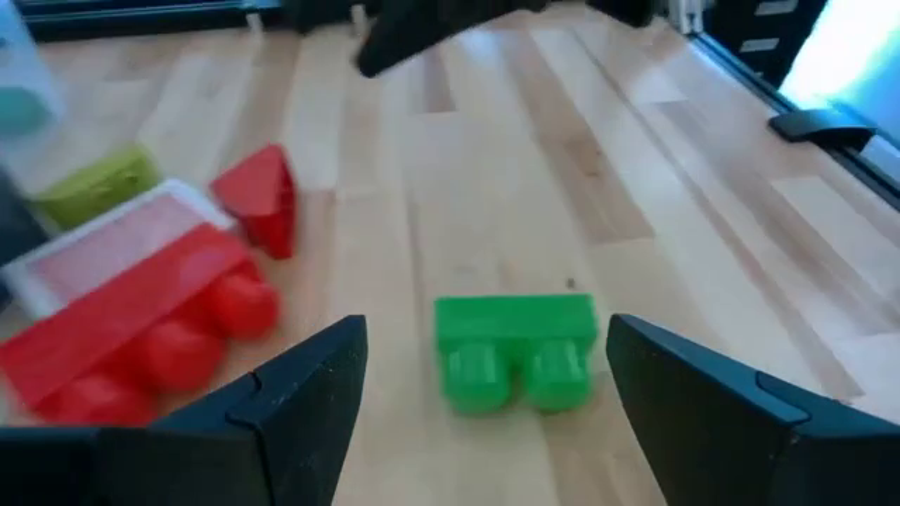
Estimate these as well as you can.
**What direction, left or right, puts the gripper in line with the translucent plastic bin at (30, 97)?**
Left.

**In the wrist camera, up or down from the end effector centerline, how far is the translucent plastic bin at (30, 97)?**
Up 5.3 cm.

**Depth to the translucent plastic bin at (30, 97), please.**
32.7 cm.

